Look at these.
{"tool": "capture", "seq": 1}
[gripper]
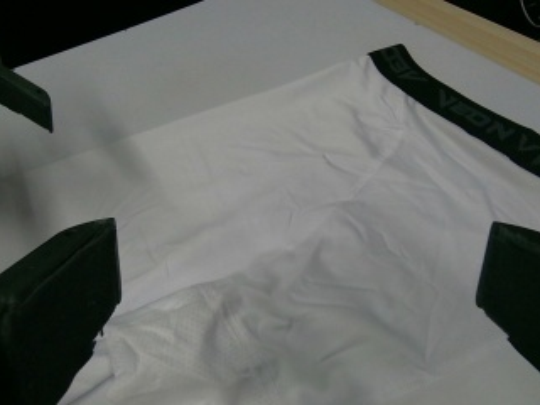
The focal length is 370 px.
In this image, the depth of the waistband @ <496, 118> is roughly 28.3 cm.
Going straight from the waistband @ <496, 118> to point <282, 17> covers 24.7 cm.
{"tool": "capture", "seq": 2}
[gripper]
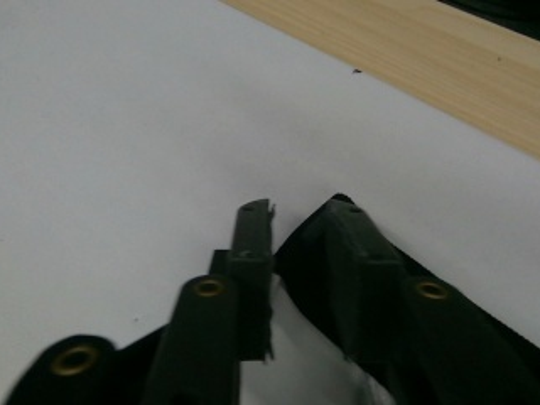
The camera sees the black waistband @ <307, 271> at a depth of 8.9 cm.
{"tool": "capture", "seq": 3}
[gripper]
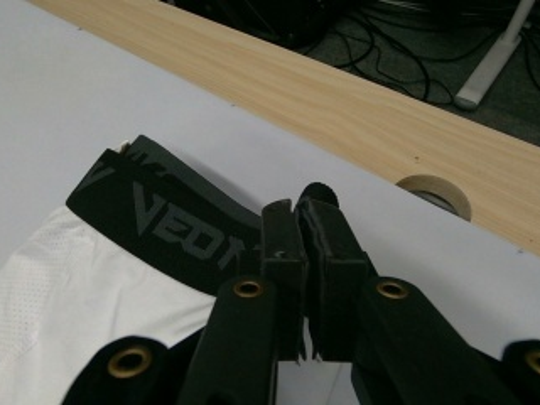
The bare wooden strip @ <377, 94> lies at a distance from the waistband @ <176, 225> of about 20.2 cm.
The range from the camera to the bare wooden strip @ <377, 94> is 29.3 cm.
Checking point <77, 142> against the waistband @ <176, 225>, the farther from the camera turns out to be point <77, 142>.
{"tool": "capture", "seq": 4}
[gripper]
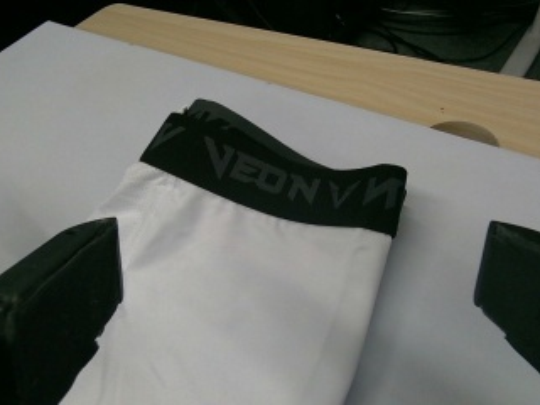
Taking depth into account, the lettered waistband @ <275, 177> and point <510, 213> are 12.2 cm apart.
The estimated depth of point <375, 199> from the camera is 17.7 cm.
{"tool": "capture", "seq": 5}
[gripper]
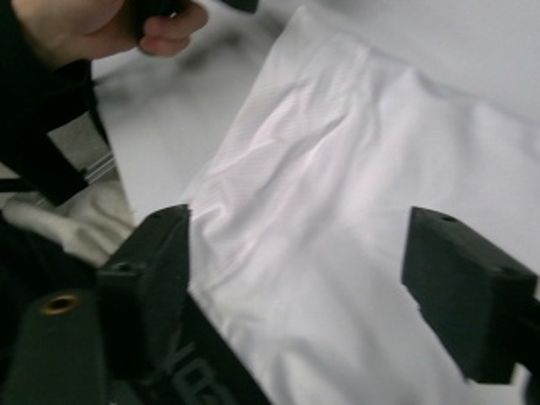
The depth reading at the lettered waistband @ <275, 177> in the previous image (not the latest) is 20.3 cm.
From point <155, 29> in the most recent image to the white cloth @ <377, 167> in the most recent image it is 18.4 cm.
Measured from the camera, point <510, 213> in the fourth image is 19.0 cm away.
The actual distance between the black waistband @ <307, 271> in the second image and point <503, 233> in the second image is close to 7.4 cm.
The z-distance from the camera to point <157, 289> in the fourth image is 20.3 cm.
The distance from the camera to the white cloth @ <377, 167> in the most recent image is 19.5 cm.
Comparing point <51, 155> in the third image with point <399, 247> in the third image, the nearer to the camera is point <399, 247> in the third image.
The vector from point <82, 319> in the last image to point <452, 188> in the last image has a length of 17.0 cm.
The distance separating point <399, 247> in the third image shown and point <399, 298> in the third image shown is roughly 13.5 cm.
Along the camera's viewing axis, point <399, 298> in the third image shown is 6.9 cm out.
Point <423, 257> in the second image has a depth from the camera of 11.7 cm.
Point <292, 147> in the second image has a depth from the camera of 13.8 cm.
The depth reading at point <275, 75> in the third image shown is 31.7 cm.
